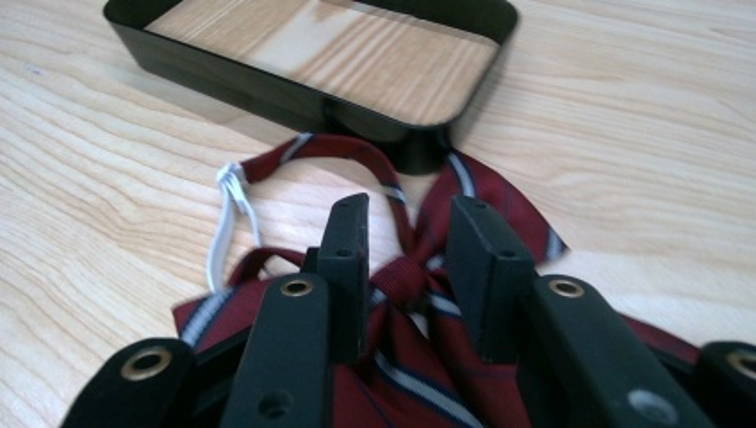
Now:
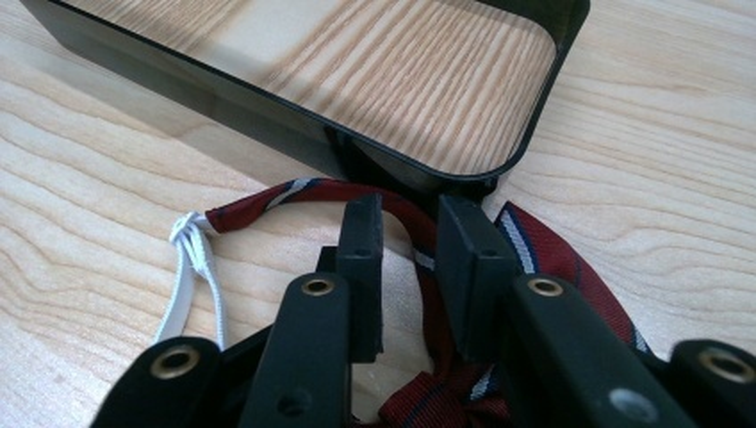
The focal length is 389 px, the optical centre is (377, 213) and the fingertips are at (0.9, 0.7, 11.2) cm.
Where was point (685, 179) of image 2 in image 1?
[605, 137]
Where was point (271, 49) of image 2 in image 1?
[292, 61]
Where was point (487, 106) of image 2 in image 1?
[449, 94]
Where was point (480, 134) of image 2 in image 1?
[443, 111]
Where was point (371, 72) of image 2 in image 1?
[366, 74]
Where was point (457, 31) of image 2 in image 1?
[429, 45]
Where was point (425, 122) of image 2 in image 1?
[404, 105]
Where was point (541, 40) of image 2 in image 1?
[491, 49]
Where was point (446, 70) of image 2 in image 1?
[421, 71]
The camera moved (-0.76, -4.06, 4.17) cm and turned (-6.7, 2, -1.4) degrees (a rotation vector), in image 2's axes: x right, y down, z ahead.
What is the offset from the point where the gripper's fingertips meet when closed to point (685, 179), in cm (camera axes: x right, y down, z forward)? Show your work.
Match in image 1: (605, 137)
Lens distortion: small
Corrected for the turn = (605, 137) rotated by (6.7, -2, 1.4) degrees = (596, 96)
Shift in x = 596 - 685 = -89 px
Pixels from centre = 596 - 377 = 219 px
Depth = (focal length × move right - pixels from centre × move ahead) / shift = (389 × (-0.76) - 219 × 4.17) / (-89) = (-295.64 - 913.23) / (-89) = -1208.87 / (-89) = 13.6 cm
Right of the camera = (x - centre x) × depth / focal length = (685 - 377) × 13.6 / 389 = 10.8 cm
Down from the camera = (y - centre y) × depth / focal length = (179 - 213) × 13.6 / 389 = -1.2 cm
From the fingertips = (right, down, depth) - fingertips = (10.8, -1.2, 13.6) - (0.9, 0.7, 11.2) = (9.9, -1.9, 2.4) cm
Between the fingers? no
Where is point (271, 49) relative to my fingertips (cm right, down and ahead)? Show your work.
Match in image 1: (292, 61)
Lens distortion: small
Corrected for the turn = (292, 61) rotated by (6.7, -2, 1.4) degrees = (277, 2)
Shift in y = 2 - 49 = -47 px
Pixels from centre = 2 - 213 = -211 px
Depth = (focal length × move down - pixels from centre × move ahead) / shift = (389 × (-4.06) - (-211) × 4.17) / (-47) = (-1579.34 - (-879.87)) / (-47) = -699.47 / (-47) = 14.9 cm
Right of the camera = (x - centre x) × depth / focal length = (271 - 377) × 14.9 / 389 = -4.1 cm
Down from the camera = (y - centre y) × depth / focal length = (49 - 213) × 14.9 / 389 = -6.3 cm
From the fingertips = (right, down, depth) - fingertips = (-4.1, -6.3, 14.9) - (0.9, 0.7, 11.2) = (-5.0, -7.0, 3.7) cm
Between the fingers? no
